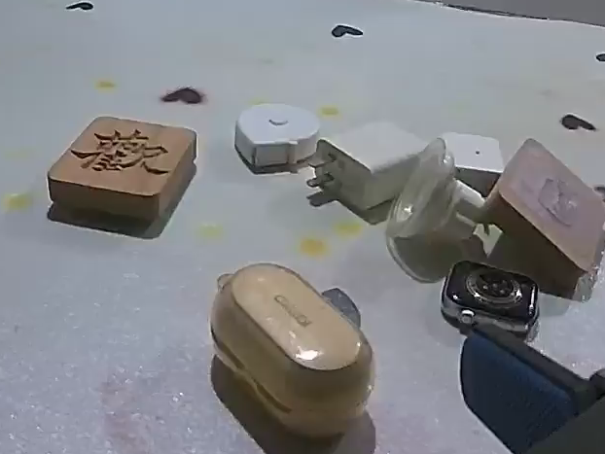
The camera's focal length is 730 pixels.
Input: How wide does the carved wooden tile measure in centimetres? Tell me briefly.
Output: 7.4 centimetres, roughly.
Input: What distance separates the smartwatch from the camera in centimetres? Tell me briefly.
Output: Roughly 30.8 centimetres from the viewpoint.
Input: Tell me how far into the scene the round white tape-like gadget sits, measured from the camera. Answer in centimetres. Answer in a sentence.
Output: The depth is 42.6 centimetres.
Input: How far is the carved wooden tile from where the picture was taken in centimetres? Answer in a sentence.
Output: I'd estimate 38.2 centimetres.
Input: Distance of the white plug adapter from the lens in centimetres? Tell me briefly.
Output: Estimated at 37.6 centimetres.
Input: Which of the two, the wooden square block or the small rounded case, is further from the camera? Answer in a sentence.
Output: The wooden square block is deeper.
